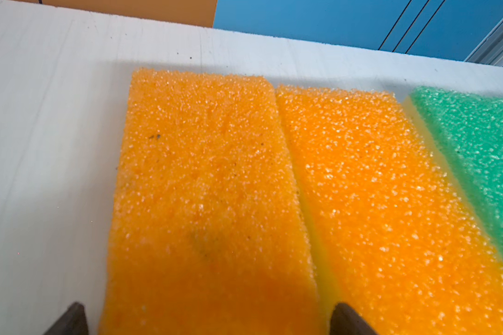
Q1. To drag a cursor across this photo from the shelved orange sponge seen at (x=408, y=260) to the orange-topped sponge seen at (x=213, y=317), which way would you move the mouse, left or right?
A1. left

Q2. Suppose the shelved orange sponge seen at (x=408, y=260) were carried across to the other side of the gripper. Would the gripper then be to the left of it, as the camera sees it?
A2. no

